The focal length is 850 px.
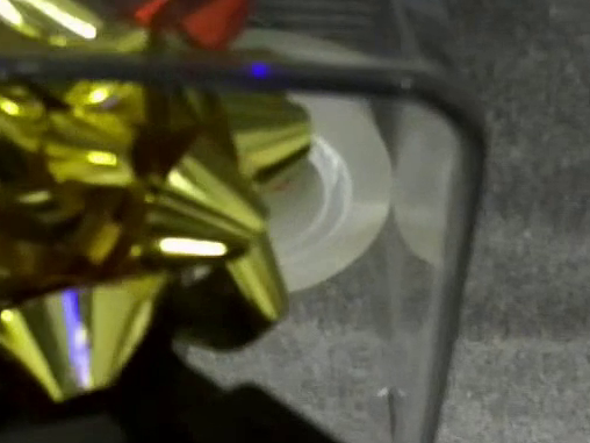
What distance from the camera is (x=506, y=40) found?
0.181 metres

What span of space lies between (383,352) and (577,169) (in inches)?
3.41

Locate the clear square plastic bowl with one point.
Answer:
(340, 77)

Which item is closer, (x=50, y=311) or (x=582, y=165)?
(x=50, y=311)

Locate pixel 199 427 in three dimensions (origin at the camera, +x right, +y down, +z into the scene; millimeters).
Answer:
(-10, 22, 92)

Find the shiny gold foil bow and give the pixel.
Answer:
[50, 206]

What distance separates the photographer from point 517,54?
0.600ft

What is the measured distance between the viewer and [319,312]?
25.0cm

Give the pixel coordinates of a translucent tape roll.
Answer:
[361,224]

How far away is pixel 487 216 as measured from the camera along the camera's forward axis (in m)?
0.219

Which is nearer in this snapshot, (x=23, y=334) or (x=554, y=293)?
(x=23, y=334)

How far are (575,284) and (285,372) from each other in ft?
0.306

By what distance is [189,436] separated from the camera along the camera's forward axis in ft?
0.301

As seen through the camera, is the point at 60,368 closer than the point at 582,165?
Yes

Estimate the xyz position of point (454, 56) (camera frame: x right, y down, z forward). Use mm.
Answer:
(35, -36, 185)

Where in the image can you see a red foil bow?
(218, 11)

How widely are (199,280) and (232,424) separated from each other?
2.8cm

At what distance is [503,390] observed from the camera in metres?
0.274

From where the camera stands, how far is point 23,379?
110mm

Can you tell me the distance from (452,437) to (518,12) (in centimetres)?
17.0

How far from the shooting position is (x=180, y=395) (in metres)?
0.101
